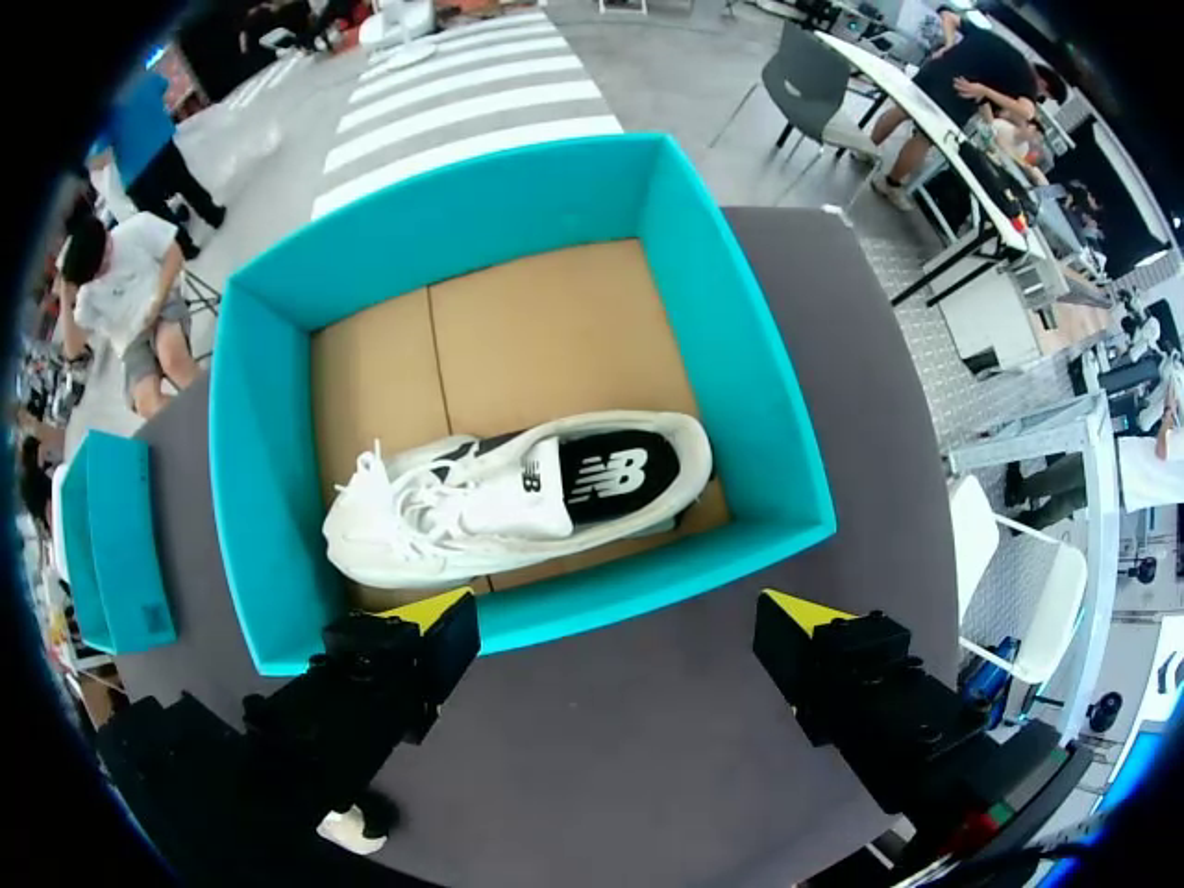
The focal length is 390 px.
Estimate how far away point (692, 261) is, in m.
0.257
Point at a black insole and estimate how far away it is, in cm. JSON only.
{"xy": [615, 472], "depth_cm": 27.2}
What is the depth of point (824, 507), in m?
0.193
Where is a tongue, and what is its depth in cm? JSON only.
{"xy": [520, 500], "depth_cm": 20.3}
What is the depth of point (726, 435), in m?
0.292
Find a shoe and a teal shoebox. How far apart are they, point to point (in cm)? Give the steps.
Shoe: pixel (457, 509), depth ≈ 21.2 cm
Teal shoebox: pixel (467, 217), depth ≈ 24.7 cm
Difference across the image ≈ 21.9 cm
Depth difference = 24.7 - 21.2 = 3.5 cm
Straight-line distance = √(difference across the image² + depth difference²) = √(21.9² + 3.5²) = 22.2 cm
